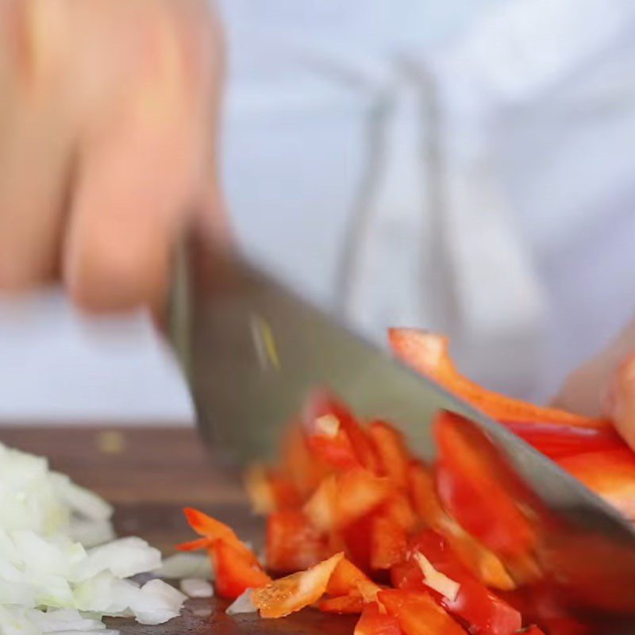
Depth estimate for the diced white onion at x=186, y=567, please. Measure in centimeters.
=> That's 30.8 cm.
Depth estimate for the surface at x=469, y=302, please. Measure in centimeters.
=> That's 44.1 cm.
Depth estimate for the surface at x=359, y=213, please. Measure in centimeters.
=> That's 45.8 cm.
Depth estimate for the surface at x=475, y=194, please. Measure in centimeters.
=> That's 44.9 cm.
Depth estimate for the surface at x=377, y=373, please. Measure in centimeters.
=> That's 29.9 cm.
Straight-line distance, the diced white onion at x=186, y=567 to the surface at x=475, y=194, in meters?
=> That's roughly 0.179 m.
